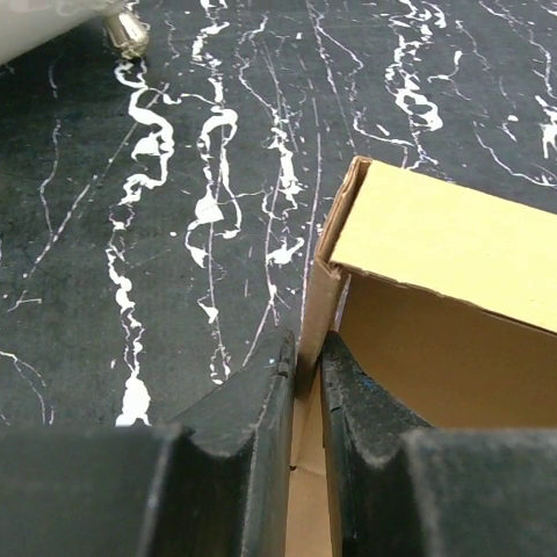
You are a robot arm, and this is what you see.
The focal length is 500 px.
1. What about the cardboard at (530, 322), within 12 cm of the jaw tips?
Yes
